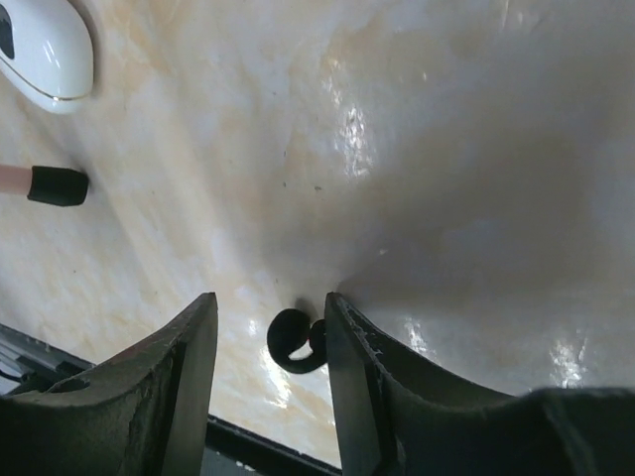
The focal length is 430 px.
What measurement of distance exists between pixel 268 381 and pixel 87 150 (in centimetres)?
14.2

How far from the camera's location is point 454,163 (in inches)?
4.13

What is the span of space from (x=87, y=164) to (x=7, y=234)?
0.207 metres

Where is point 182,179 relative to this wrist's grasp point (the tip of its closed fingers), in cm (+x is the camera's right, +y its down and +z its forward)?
(-3.8, -4.5, 2.0)

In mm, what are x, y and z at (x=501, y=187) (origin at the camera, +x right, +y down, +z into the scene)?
(42, -11, 102)

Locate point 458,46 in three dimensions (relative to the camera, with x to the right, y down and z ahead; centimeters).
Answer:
(2.9, -4.0, 9.2)

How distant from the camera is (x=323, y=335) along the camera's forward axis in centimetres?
15.7

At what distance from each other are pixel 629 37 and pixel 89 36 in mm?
168

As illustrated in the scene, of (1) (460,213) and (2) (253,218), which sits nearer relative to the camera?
(1) (460,213)

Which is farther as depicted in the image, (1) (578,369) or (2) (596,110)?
(1) (578,369)

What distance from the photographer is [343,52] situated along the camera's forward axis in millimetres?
107

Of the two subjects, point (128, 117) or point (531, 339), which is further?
point (128, 117)

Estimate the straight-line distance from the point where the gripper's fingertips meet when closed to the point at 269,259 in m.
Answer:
0.019

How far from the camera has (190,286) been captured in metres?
0.204

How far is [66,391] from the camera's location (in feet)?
0.214

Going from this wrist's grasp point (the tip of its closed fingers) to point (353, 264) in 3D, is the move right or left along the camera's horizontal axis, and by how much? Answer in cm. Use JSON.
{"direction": "right", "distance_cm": 2.7}

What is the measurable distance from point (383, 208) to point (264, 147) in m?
0.043

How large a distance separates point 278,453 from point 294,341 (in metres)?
0.125

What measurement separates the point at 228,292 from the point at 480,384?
0.348 ft

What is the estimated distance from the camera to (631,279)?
9.6 cm

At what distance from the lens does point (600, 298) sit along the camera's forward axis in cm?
10.1

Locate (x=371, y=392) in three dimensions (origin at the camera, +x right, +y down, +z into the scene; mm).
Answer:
(9, 27, 77)

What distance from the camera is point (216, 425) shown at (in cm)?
27.9

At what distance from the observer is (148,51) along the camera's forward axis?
0.145 m

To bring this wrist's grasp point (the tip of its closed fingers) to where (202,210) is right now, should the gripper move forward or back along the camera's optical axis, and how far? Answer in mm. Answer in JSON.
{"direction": "forward", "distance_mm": 22}

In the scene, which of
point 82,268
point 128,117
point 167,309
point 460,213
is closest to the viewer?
point 460,213

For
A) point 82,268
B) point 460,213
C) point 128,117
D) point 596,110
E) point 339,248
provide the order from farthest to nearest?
point 82,268
point 128,117
point 339,248
point 460,213
point 596,110
